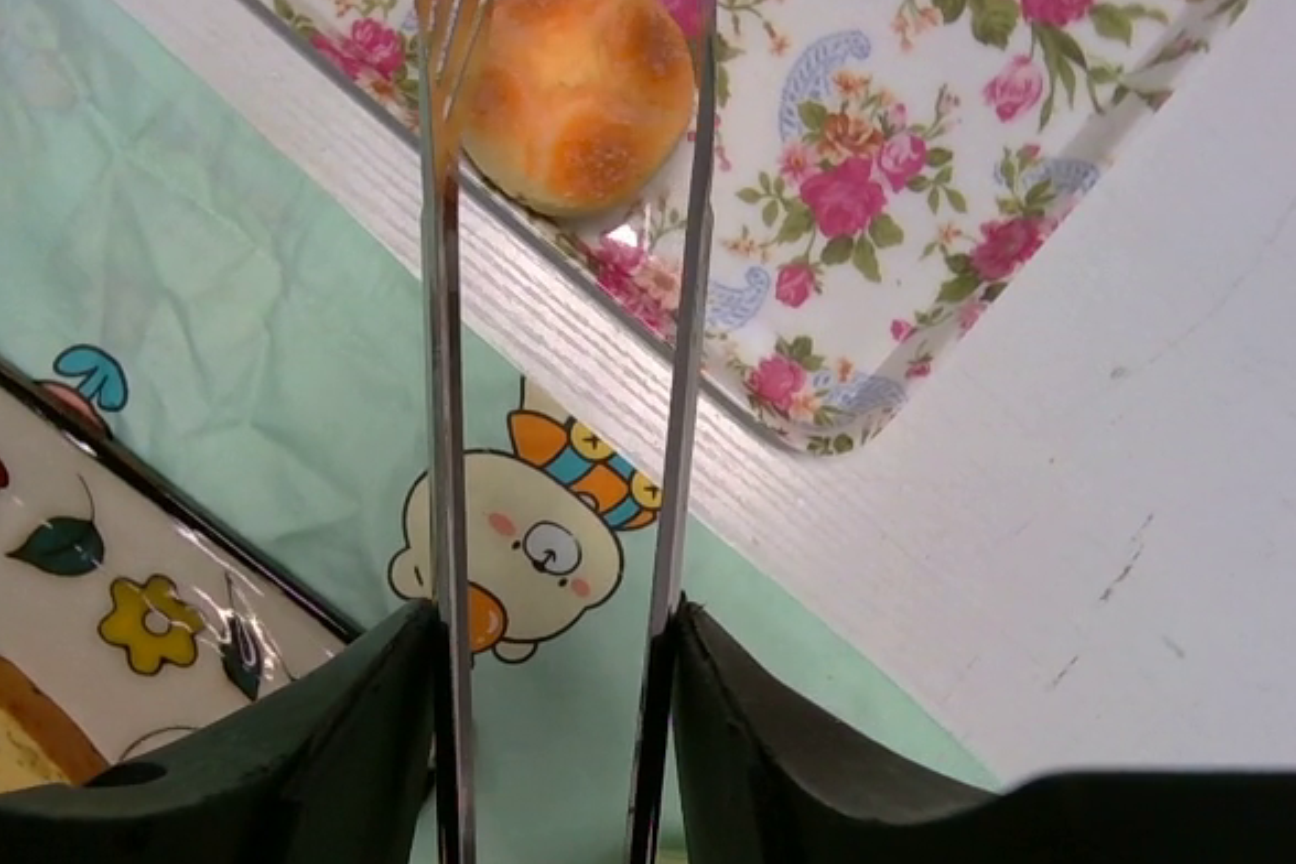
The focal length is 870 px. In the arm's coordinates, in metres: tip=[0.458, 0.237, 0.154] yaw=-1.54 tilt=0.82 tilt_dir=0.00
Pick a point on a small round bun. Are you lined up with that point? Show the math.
Small round bun: pixel (576, 84)
Where the gripper would land if it went straight down: (560, 548)
Error right in the picture ≈ 0.003 m
Error up in the picture ≈ 0.128 m
Picture right, in the arm's axes = (cos(yaw), sin(yaw)) = (cos(-1.54), sin(-1.54)) = (0.031, -1.000)
Picture up, in the arm's axes = (-sin(yaw), cos(yaw)) = (1.000, 0.031)
Move = error right × picture right + error up × picture up = 0.003 × (0.031, -1.000) + 0.128 × (1.000, 0.031) = (0.128, 0.001) m
Goal = tip + move = (0.458, 0.237) + (0.128, 0.001) = (0.586, 0.238) m
Distance to move = √(0.128² + 0.001²) = 0.128 m
Lined up (within 0.02 m)? 0.128 ≥ 0.02, so no
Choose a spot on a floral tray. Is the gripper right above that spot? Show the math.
Floral tray: pixel (944, 225)
Where the gripper would land if it went straight down: (560, 548)
Error right in the picture ≈ 0.120 m
Error up in the picture ≈ 0.104 m
Picture right, in the arm's axes = (cos(yaw), sin(yaw)) = (cos(-1.54), sin(-1.54)) = (0.031, -1.000)
Picture up, in the arm's axes = (-sin(yaw), cos(yaw)) = (1.000, 0.031)
Move = error right × picture right + error up × picture up = 0.120 × (0.031, -1.000) + 0.104 × (1.000, 0.031) = (0.108, -0.117) m
Goal = tip + move = (0.458, 0.237) + (0.108, -0.117) = (0.566, 0.120) m
Distance to move = √(0.108² + (-0.117)²) = 0.159 m
Lined up (within 0.02 m)? 0.159 ≥ 0.02, so no
